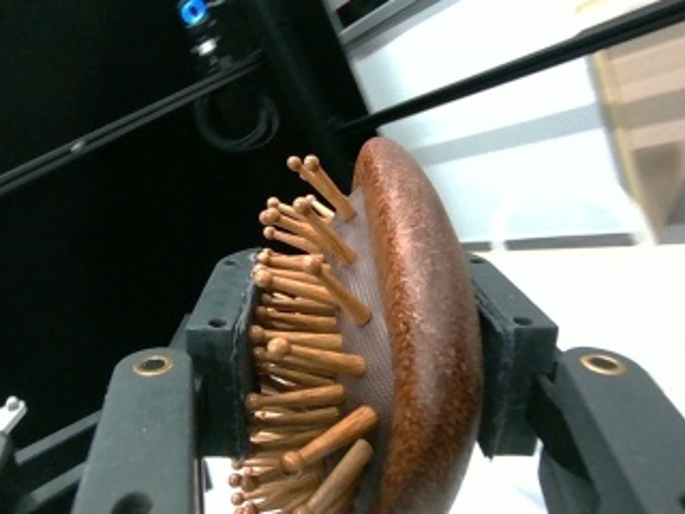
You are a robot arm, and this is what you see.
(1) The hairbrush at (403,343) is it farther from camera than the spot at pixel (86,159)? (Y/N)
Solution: N.
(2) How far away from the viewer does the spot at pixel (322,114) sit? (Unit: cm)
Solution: 153.8 cm.
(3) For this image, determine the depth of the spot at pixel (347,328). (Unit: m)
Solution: 0.093 m.
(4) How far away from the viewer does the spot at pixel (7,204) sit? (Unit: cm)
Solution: 108.8 cm.
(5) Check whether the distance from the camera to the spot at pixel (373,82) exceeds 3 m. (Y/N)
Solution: N.
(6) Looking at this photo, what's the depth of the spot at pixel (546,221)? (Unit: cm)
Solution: 159.5 cm.
